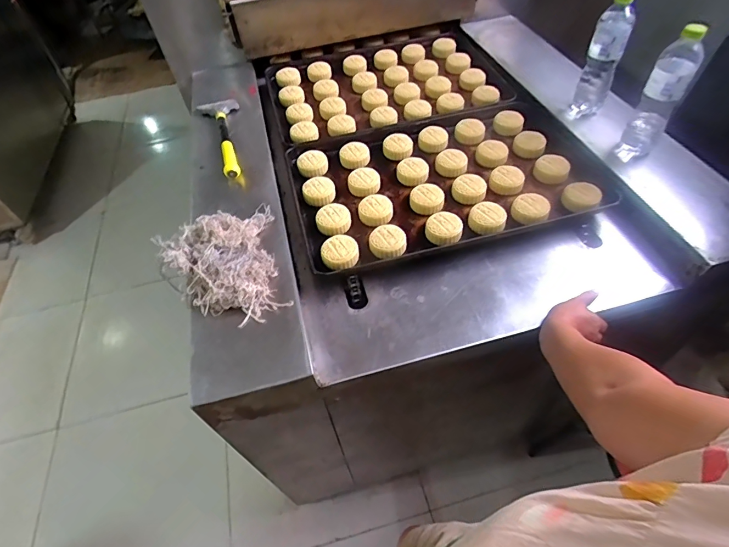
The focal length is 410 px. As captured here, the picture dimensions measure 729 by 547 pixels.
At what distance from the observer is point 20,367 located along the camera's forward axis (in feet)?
5.39

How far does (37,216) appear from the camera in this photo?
2.17 meters

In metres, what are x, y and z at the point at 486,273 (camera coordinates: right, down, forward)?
(0.220, 0.000, 0.741)

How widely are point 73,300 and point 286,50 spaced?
143.8cm

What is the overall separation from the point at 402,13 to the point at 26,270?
76.75 inches

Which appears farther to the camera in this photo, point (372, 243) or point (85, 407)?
point (85, 407)

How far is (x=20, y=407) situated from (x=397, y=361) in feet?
5.63

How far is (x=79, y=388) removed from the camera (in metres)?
1.60

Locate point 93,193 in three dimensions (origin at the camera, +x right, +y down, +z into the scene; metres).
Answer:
(-1.513, -0.446, 2.285)

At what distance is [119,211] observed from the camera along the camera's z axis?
2113 mm

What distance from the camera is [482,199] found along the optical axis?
0.81 meters

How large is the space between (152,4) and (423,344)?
3.560 ft

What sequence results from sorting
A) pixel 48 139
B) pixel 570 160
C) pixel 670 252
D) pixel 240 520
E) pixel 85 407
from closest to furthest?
pixel 670 252 → pixel 570 160 → pixel 240 520 → pixel 85 407 → pixel 48 139

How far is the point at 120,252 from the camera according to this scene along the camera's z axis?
1.92 meters

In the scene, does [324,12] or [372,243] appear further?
[324,12]

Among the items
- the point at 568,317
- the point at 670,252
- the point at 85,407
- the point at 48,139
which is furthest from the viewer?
the point at 48,139

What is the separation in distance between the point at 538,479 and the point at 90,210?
239.9 cm

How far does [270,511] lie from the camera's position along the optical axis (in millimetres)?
1292

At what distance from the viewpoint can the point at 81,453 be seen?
132.0 centimetres

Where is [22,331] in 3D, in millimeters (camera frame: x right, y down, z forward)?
(-1418, 242, 1695)

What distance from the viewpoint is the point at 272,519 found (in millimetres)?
1281

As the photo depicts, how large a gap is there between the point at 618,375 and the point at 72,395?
1836mm

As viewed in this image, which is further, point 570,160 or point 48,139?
point 48,139
